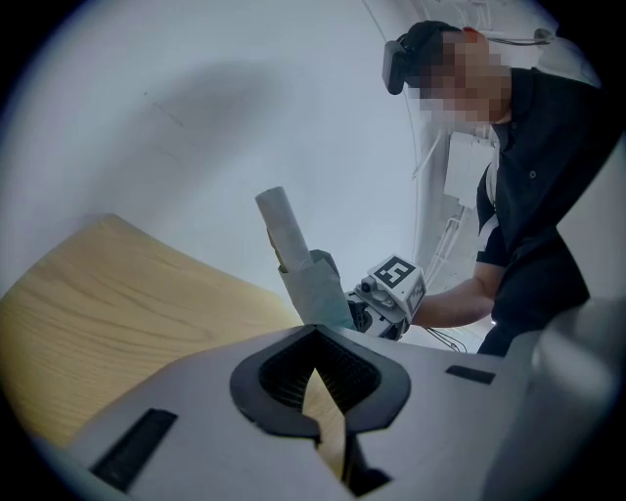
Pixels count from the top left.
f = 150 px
Q1. Now determine: pixel 405,282 or pixel 383,124, which is farther from the camera? Answer in a sentence.
A1. Pixel 383,124 is farther.

Q2. What depth would a depth sensor at the camera report for pixel 421,175? [centimetres] Tell me briefly.
A2. About 123.8 cm from the camera.

Q3. what depth is pixel 376,145 at
[centimetres] Tell me briefly.
A3. 63.8 cm or so.

Q4. Estimate the distance between the camera and pixel 196,182. [centimetres] Tell me briefly.
A4. About 28.2 cm.

Q5. Could you check which is nearer to the camera, pixel 377,330 or pixel 235,159? Answer in a sentence.
A5. That would be pixel 377,330.

